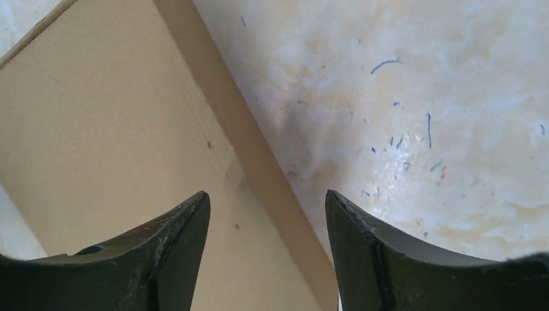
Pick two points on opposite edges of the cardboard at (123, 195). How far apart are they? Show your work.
Physical span ~ 18.7 cm
Edges: (39, 240), (256, 125)
Span in the image = sqrt((256 - 39)**2 + (240 - 125)**2) = 246 px
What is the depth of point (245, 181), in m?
0.167
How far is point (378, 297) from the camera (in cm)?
7.8
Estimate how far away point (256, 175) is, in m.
0.177
